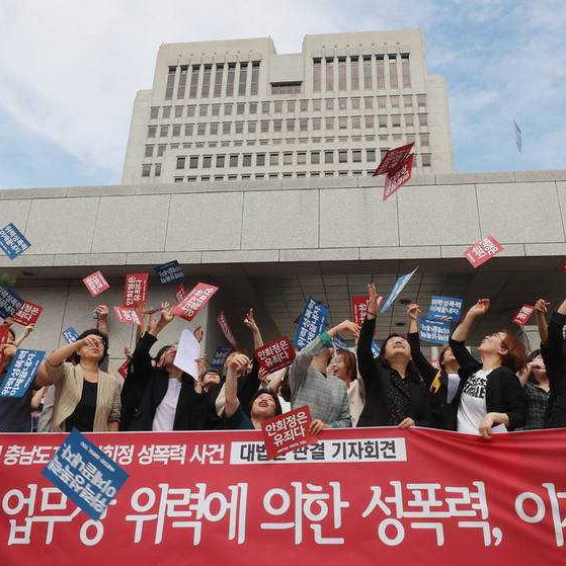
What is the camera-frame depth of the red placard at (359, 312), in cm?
607.4
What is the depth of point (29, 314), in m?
6.832
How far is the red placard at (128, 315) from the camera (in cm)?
702.0
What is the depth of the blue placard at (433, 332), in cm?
630.1
